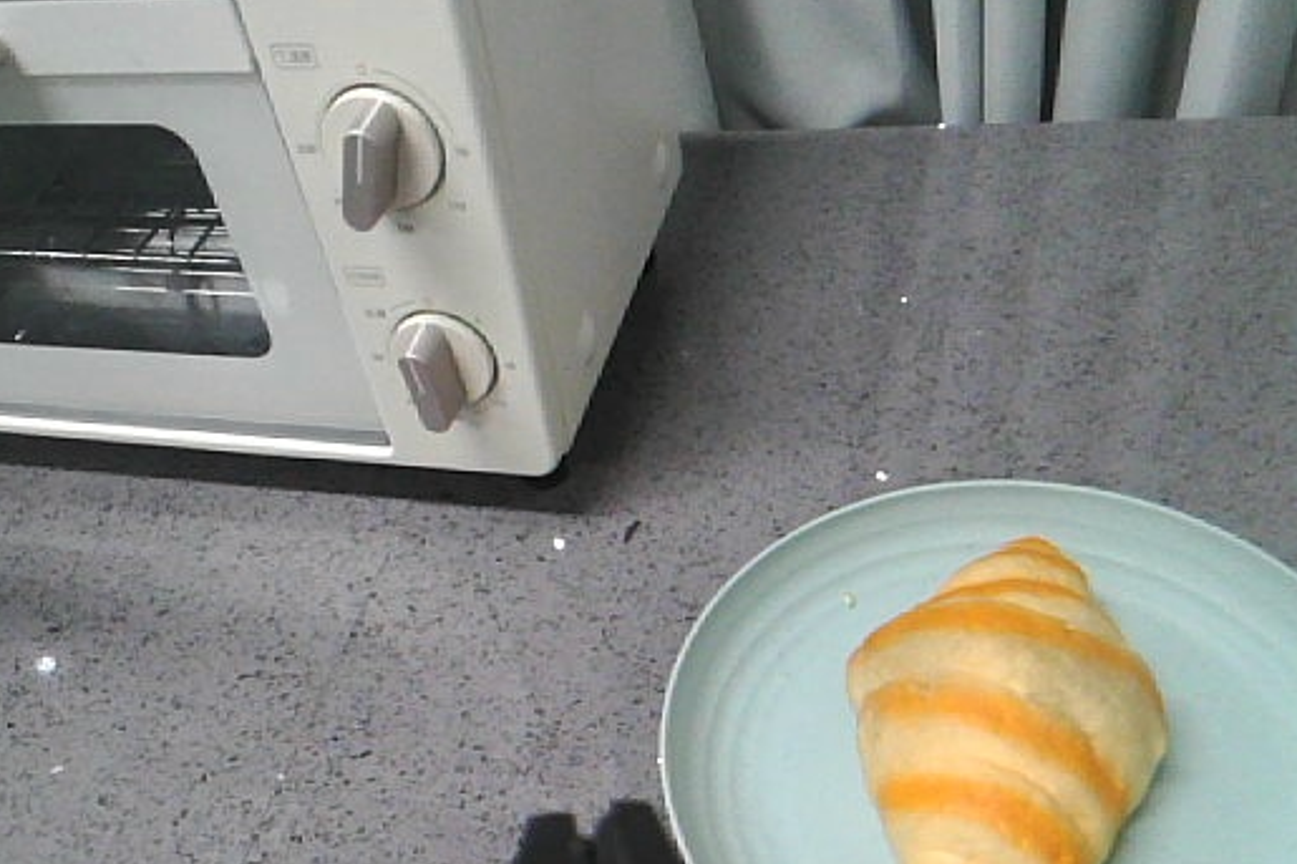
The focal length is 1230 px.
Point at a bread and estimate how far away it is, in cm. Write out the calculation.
Position in the image: (1008, 711)
Endpoints: (882, 820), (1164, 746)
Size in the image = √((1164 - 882)² + (820 - 746)²) = 292 px
Physical size ≈ 7.6 cm
Depth = focal length × physical size / size in the image = 1230 × 7.6 / 292 = 32.0 cm
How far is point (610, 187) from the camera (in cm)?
45.2
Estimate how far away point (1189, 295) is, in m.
0.496
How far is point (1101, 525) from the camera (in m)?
0.393
